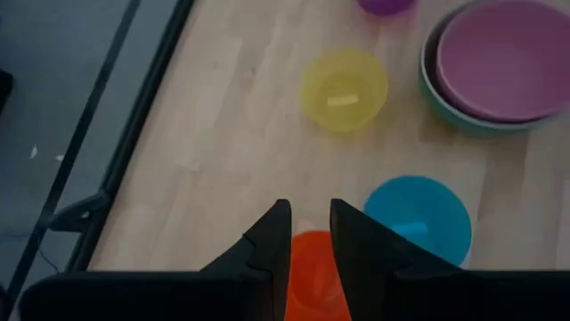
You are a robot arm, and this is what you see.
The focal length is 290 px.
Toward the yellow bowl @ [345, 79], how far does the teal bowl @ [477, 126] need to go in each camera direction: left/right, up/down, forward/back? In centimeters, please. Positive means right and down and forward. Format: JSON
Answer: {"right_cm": -12.7, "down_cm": -8.4, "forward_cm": 11.3}
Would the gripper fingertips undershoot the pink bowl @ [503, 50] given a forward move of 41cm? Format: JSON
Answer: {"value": false}
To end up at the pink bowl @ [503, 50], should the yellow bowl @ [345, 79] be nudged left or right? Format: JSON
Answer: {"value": "right"}
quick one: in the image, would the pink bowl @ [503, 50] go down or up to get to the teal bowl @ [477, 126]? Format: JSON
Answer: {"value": "down"}
